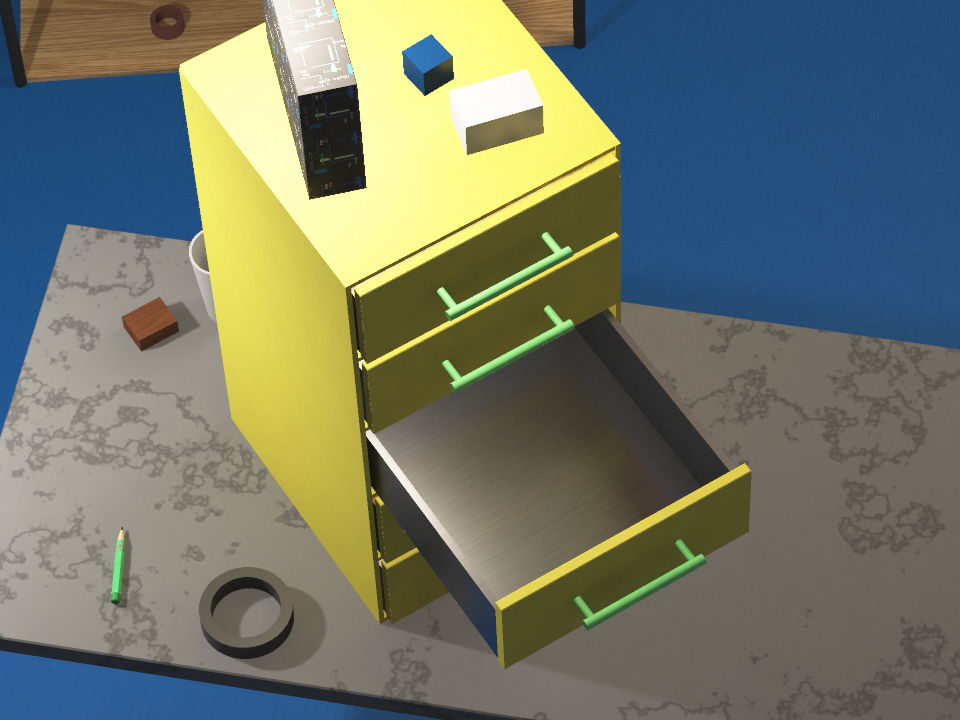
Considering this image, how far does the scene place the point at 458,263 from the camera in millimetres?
3765

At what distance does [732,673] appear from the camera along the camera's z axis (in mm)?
4173

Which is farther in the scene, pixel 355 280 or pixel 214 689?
pixel 214 689

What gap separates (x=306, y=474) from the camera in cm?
419.3

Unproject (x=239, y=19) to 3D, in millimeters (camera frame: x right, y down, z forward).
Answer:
(-337, -477, 5479)

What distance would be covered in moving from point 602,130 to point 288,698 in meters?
1.294

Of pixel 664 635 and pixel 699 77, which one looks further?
pixel 699 77

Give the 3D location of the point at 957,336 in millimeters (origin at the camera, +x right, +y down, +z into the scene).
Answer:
(629, -31, 5146)

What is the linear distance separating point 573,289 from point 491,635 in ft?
1.168

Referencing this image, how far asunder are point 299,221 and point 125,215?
158.0 centimetres

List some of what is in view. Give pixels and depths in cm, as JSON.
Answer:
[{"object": "block", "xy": [496, 112], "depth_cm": 376.5}, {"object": "pencil", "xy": [118, 568], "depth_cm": 426.0}]

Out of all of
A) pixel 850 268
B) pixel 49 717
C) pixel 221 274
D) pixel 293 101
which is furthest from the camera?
pixel 850 268

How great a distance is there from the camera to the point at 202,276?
4.368m

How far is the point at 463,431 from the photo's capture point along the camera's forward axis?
4.052 meters

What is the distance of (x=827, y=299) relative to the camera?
518.6cm

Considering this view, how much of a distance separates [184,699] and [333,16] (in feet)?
4.651

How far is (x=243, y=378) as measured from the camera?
4.239 m

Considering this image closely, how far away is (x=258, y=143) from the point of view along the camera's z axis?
3.809 meters
